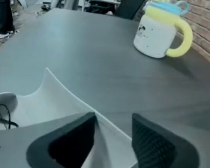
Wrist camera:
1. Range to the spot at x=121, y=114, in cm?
Roughly 17.1 centimeters.
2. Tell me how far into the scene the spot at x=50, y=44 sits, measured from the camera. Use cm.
Depth: 26.5 centimeters.
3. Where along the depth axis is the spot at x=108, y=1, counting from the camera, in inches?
59.4 inches, roughly.
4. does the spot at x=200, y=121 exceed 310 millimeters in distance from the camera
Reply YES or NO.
NO
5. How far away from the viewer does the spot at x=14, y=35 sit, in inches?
10.4 inches from the camera.
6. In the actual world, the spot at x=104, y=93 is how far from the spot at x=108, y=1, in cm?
Looks like 186.4 centimeters.
